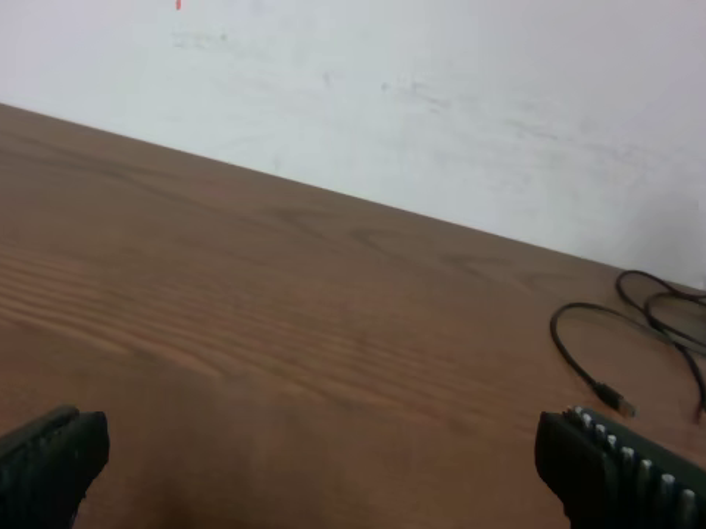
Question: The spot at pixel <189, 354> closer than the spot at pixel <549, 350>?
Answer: yep

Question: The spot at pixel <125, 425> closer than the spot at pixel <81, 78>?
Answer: yep

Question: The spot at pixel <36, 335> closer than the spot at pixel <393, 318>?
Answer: yep

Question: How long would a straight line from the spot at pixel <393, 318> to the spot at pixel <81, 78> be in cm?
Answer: 46.8 centimetres

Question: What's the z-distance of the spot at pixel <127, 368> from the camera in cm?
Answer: 29.6 centimetres

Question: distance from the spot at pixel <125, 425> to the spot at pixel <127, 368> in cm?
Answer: 4.4 centimetres

